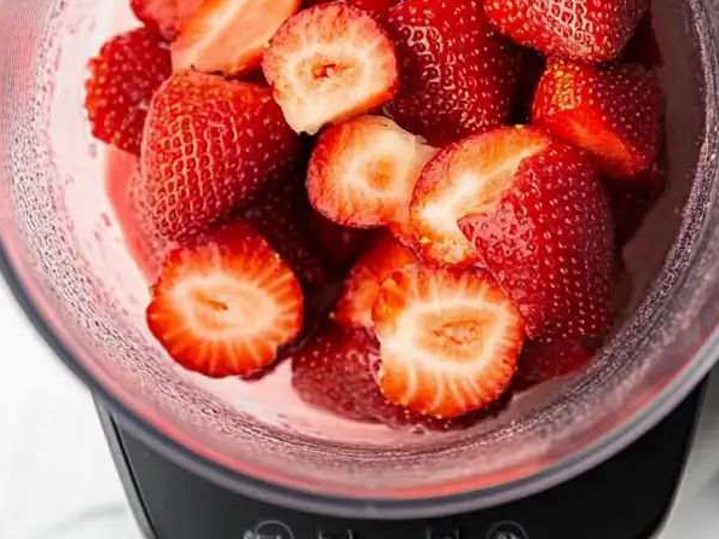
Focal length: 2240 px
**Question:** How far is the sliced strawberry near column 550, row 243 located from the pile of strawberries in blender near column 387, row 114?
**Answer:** approx 52 millimetres

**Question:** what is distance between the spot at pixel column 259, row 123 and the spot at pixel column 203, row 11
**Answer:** About 29 millimetres, straight-line.

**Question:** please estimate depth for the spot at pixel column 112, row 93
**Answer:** Depth: 486 millimetres.

